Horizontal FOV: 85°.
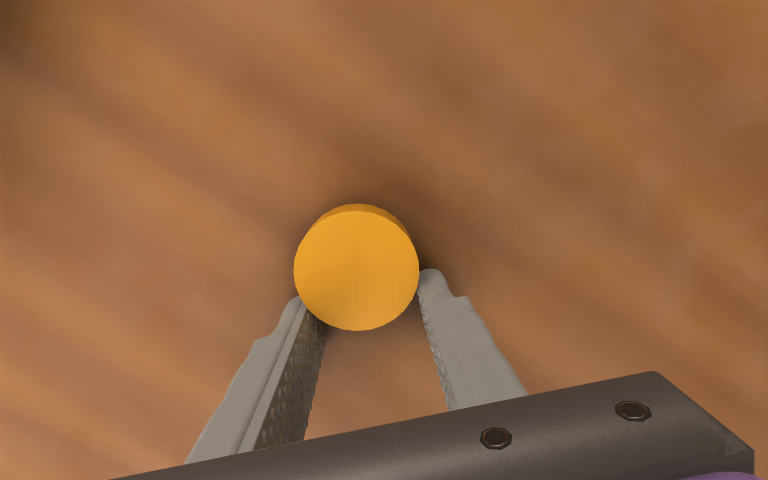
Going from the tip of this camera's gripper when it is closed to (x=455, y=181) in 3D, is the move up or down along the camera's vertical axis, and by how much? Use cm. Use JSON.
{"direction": "up", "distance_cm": 5.3}

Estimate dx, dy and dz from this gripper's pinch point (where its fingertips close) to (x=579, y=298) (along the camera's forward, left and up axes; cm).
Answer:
(0.2, -9.2, 0.4)

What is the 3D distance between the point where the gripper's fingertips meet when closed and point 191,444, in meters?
0.108

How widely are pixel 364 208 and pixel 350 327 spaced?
0.047 m

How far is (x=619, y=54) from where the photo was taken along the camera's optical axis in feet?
0.530

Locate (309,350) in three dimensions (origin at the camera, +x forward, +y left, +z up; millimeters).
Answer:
(152, 27, -40)

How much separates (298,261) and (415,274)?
4.5cm

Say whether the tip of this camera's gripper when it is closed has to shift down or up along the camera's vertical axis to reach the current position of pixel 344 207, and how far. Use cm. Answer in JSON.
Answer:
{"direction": "up", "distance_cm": 4.2}

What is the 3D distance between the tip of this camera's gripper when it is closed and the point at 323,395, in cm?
4.8

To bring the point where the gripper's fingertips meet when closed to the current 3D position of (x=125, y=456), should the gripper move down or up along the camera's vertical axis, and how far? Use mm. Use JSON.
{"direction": "down", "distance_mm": 72}

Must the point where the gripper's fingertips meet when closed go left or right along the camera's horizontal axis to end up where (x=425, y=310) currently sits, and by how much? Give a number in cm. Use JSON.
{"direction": "right", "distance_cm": 2.1}

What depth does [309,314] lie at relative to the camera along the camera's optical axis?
0.536ft

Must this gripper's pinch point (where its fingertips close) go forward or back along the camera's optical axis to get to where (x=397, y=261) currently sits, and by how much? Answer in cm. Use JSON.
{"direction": "back", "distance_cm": 2.4}

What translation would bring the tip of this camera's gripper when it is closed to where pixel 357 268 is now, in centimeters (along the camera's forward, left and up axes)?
(-2.3, 0.4, 1.9)

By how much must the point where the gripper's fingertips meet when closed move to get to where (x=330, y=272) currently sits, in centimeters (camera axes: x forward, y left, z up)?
(-2.3, 1.4, 1.7)

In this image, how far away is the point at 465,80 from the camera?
0.162 m

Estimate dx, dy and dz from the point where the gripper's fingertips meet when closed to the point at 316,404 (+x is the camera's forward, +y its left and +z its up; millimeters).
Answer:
(11, 25, -46)

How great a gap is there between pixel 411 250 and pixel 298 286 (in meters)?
0.045

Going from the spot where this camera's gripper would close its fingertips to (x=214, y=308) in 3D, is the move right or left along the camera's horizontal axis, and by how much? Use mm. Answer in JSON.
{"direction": "left", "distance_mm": 67}

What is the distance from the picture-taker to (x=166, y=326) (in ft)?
0.601
